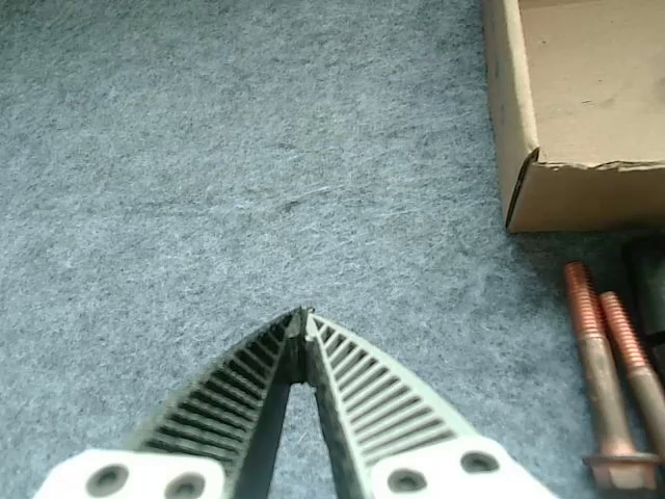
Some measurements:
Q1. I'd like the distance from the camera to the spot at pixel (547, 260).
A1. The depth is 180 mm.

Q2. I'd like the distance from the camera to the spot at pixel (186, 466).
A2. The depth is 74 mm.

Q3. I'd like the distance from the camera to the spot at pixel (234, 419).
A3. The depth is 89 mm.

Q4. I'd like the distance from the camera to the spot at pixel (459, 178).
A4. The depth is 203 mm.

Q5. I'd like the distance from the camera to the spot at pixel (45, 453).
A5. The depth is 189 mm.

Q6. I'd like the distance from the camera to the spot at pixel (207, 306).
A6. The depth is 203 mm.

